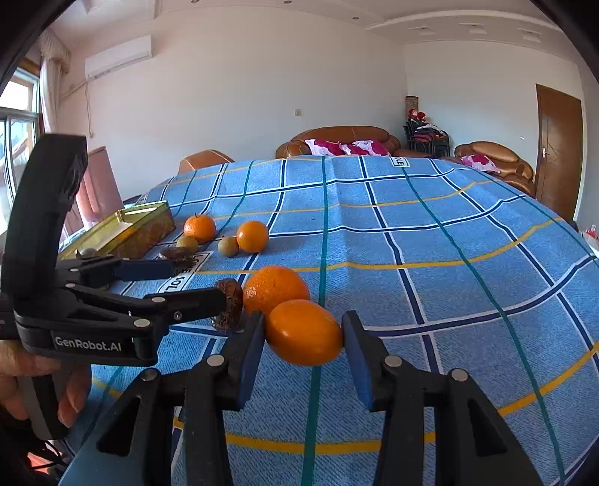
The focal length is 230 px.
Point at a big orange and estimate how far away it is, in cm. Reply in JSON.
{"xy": [275, 287], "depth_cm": 14.3}
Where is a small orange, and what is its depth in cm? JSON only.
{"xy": [303, 332], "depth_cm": 10.3}
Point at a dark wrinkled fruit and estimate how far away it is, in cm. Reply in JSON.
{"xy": [228, 305], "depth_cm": 14.3}
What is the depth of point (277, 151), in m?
2.60
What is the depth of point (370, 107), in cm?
298.2
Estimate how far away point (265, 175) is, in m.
0.43
